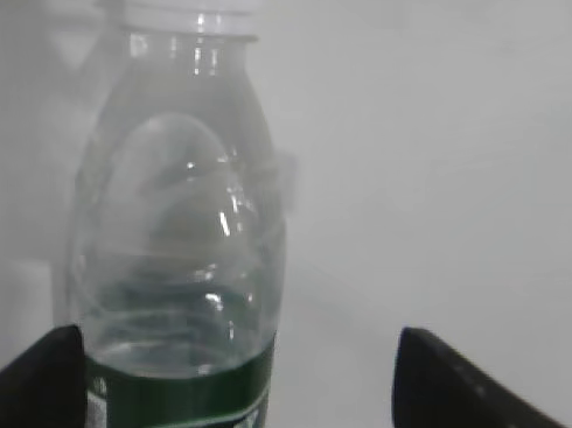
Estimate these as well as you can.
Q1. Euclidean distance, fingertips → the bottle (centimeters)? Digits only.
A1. 7.3

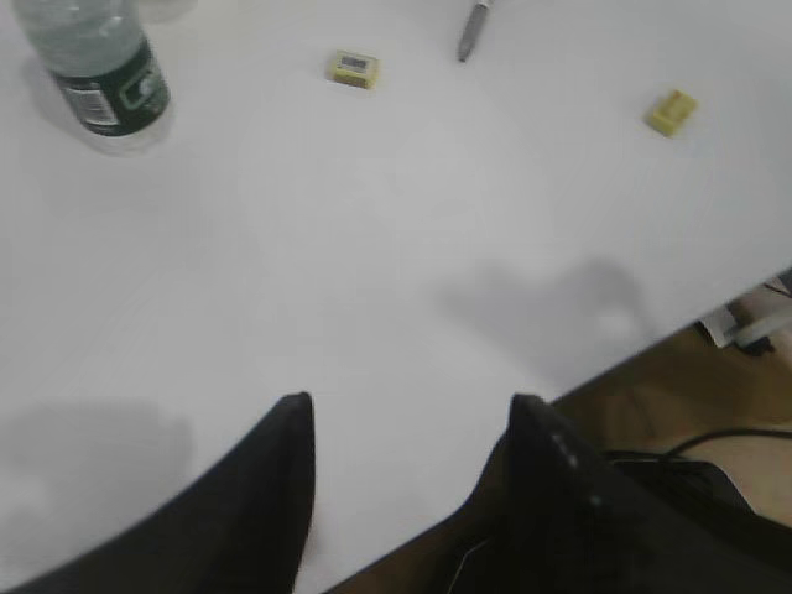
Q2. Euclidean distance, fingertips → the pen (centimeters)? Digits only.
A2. 41.4

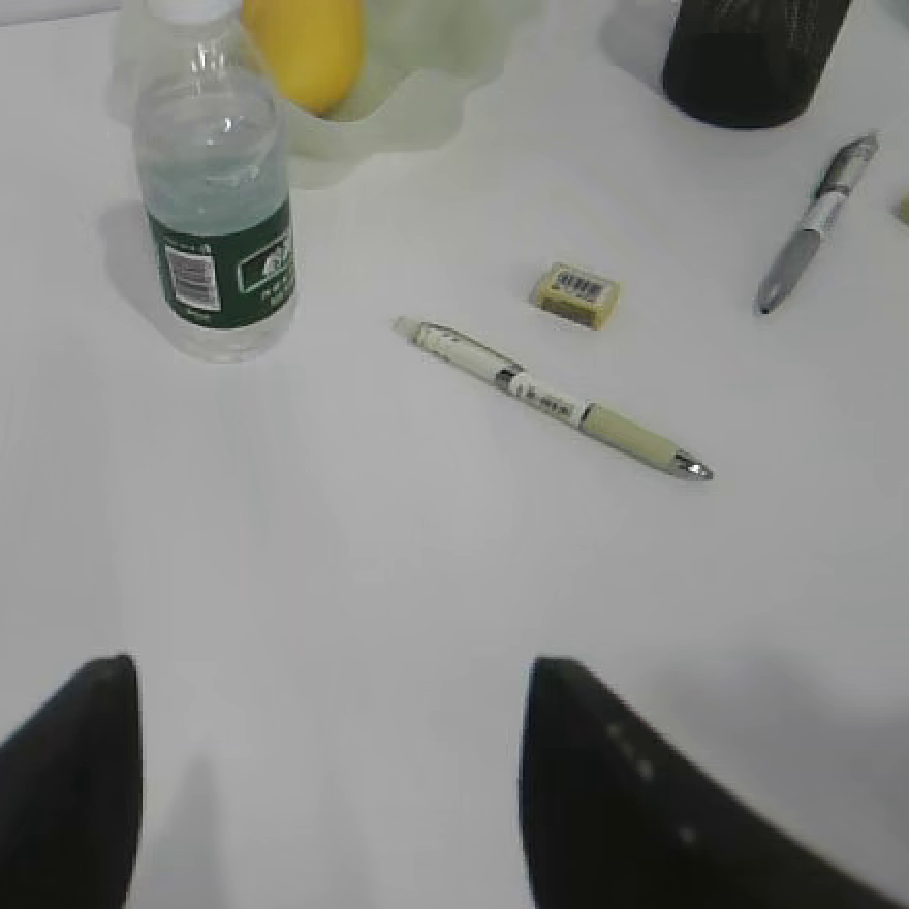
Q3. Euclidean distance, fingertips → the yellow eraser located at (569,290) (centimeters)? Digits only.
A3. 37.3

